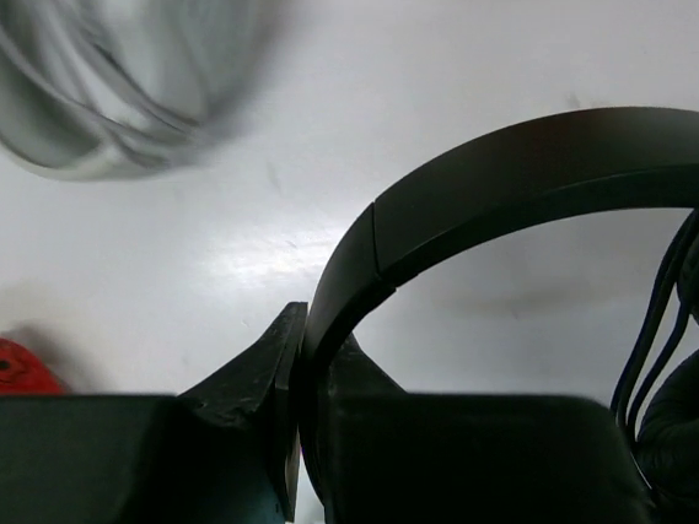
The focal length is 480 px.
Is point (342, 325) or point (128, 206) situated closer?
point (342, 325)

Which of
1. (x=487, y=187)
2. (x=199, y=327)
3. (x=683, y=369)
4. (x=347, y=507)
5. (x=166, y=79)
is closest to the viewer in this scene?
(x=347, y=507)

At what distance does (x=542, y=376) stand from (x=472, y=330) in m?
0.045

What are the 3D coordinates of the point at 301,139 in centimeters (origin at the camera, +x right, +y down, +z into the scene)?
(-2.8, -7.2, 28.3)

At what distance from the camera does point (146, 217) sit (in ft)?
1.009

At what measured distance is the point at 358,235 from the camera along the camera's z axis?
0.096 metres

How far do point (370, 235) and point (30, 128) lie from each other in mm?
285

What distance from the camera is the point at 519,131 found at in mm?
87

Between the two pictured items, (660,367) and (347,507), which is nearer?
(347,507)

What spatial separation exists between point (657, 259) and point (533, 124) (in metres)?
0.209

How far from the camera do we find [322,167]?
0.282 meters

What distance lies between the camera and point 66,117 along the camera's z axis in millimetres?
303

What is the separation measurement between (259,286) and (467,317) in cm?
12.5

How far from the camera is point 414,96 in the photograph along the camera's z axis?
0.880ft

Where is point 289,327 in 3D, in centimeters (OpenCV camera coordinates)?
(-1.5, 1.6, 12.1)

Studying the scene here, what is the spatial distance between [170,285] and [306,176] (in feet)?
0.376

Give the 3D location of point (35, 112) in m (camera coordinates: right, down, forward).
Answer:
(-0.194, -0.092, 0.289)

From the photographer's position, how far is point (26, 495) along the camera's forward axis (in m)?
0.029

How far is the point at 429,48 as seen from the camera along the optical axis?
0.264m

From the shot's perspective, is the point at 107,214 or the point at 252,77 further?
the point at 107,214

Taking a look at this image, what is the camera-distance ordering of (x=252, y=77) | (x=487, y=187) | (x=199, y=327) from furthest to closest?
(x=199, y=327), (x=252, y=77), (x=487, y=187)

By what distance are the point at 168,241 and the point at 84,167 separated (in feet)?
0.229

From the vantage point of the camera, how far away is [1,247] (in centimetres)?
33.2
